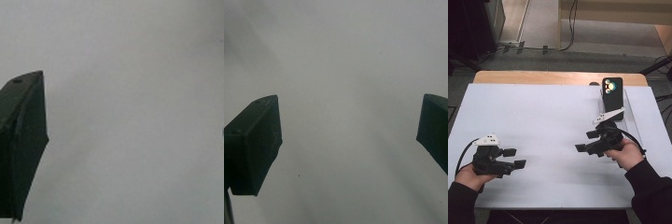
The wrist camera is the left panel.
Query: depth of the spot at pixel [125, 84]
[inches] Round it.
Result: 8 in
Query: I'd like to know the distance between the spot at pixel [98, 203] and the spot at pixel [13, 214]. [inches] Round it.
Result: 3 in
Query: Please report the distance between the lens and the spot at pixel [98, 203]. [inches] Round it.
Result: 6 in
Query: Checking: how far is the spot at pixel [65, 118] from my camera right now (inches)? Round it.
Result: 7 in
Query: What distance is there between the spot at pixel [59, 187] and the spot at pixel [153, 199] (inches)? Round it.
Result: 2 in
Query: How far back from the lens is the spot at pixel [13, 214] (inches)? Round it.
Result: 3 in
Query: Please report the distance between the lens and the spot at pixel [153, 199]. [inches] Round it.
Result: 7 in
